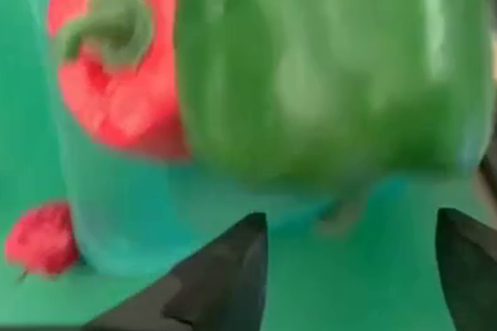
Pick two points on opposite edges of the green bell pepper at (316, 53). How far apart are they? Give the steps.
Physical size ≈ 7.1 cm
Edges: (177, 53), (490, 53)
Size in the image = 490 - 177 = 313 px
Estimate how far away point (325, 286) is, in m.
0.200
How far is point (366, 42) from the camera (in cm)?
8.7
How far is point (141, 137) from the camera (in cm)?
15.1
